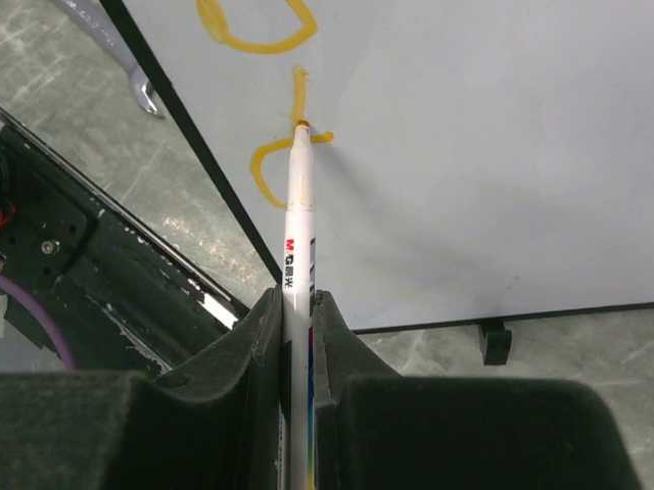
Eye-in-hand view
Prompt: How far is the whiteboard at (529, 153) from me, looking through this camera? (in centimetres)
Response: 16.4

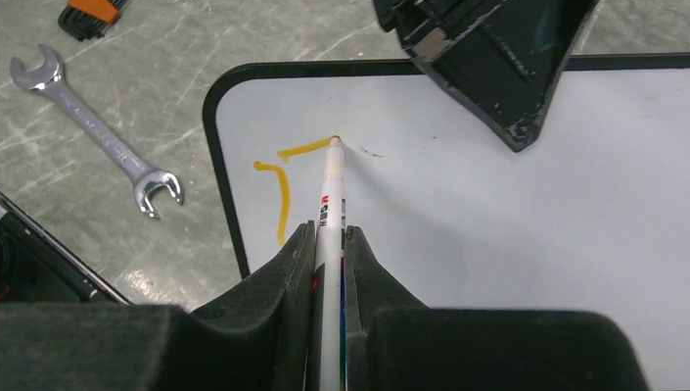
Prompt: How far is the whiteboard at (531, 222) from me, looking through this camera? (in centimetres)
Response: 21.8

